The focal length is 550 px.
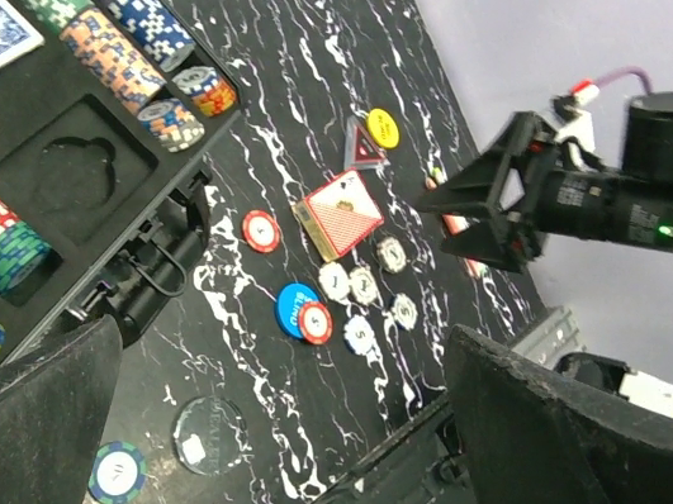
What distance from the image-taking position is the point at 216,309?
44.0cm

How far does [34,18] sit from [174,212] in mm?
167

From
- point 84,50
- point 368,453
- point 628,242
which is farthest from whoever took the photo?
point 368,453

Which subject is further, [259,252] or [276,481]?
[259,252]

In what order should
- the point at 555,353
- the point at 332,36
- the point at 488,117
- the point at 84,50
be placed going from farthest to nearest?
the point at 488,117 > the point at 555,353 > the point at 332,36 > the point at 84,50

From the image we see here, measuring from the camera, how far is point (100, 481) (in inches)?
13.29

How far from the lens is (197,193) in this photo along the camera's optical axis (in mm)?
407

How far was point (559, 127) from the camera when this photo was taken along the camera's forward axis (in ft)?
1.730

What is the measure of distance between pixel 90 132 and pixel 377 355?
33.9cm

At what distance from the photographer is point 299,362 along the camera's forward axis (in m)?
0.484

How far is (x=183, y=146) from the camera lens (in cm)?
39.0

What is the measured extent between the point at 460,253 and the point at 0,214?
0.428m

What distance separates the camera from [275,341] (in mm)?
472

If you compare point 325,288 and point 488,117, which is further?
point 488,117

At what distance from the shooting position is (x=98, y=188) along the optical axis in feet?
1.196

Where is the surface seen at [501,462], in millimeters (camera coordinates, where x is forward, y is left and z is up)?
(103, -30, -39)

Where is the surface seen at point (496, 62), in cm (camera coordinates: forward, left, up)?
(83.6, -23.4, 28.0)

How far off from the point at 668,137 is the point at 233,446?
39.1cm

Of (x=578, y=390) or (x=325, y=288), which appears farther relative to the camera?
(x=325, y=288)

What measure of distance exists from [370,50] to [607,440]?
2.294 feet

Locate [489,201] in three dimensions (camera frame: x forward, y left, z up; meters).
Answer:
(0.470, -0.126, 0.042)

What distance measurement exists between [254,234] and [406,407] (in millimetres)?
237

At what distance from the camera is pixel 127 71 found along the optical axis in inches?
14.34
